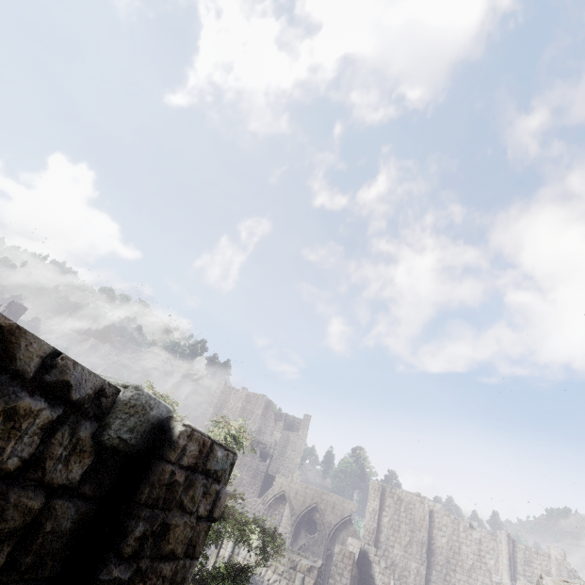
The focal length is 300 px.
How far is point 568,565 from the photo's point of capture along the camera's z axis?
32.2 m

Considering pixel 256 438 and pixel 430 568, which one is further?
pixel 256 438

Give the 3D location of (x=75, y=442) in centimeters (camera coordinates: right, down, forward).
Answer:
(-156, 108, 218)

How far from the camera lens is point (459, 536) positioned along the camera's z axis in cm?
3081

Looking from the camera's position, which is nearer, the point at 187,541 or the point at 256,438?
the point at 187,541

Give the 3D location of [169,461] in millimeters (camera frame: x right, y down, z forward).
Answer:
(-1075, 1472, 2636)

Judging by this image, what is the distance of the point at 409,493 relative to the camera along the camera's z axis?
112 feet

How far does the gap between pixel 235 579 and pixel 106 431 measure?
26.7ft

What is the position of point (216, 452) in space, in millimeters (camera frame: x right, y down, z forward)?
(-828, 1740, 3280)

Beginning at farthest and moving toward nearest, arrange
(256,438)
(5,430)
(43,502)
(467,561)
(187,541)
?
(256,438)
(467,561)
(187,541)
(43,502)
(5,430)

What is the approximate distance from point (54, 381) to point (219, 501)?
2.31 metres

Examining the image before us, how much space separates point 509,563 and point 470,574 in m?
10.4

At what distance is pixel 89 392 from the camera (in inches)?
88.5

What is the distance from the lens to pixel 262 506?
119 ft

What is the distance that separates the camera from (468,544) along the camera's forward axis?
30.2m

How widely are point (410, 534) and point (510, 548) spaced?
563 inches

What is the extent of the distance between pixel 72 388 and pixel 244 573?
9.12 meters

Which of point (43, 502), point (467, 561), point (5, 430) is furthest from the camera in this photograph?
point (467, 561)

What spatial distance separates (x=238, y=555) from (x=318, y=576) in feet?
16.2

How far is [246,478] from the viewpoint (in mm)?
46351

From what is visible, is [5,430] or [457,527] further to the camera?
[457,527]

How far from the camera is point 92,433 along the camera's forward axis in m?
2.30

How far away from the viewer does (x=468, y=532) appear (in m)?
30.8
